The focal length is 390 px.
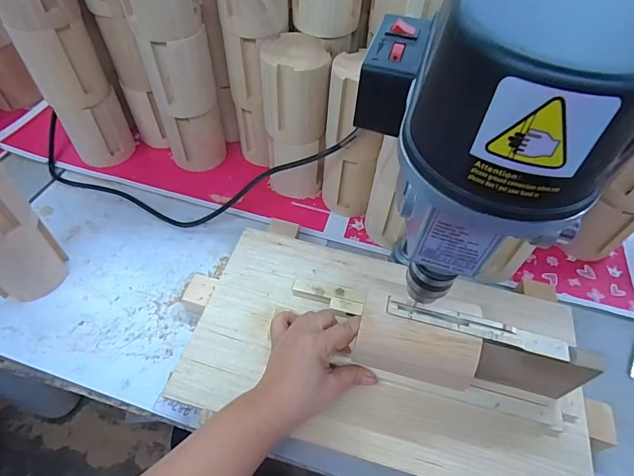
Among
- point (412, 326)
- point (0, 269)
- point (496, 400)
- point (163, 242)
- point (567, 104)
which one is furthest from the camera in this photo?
point (163, 242)

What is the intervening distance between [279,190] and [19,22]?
0.35 metres

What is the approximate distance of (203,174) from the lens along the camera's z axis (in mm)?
586

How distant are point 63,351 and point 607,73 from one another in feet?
1.62

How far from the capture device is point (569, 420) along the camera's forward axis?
365 millimetres

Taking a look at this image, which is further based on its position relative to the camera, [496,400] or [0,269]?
[0,269]

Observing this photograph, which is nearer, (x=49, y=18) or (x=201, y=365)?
(x=201, y=365)

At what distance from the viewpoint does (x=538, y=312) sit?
42.7cm

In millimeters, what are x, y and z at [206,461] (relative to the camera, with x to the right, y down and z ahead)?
(-80, 162, 285)

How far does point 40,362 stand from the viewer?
413 millimetres

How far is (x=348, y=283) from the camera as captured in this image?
0.44 metres

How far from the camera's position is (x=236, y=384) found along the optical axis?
378mm

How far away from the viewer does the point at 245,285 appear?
442 mm

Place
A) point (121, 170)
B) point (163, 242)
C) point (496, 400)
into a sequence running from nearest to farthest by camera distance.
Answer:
1. point (496, 400)
2. point (163, 242)
3. point (121, 170)

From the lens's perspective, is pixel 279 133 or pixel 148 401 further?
pixel 279 133

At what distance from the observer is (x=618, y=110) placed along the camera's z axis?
130 mm

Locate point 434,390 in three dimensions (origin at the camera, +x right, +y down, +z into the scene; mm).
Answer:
(109, 142, 365)

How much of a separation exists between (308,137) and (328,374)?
0.29 m

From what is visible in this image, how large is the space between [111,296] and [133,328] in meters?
0.05

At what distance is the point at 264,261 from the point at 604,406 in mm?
374

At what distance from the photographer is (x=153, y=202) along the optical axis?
1.810ft

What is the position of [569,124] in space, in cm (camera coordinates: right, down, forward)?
(8.7, -3.9, 13.5)

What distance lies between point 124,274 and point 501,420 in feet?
1.43
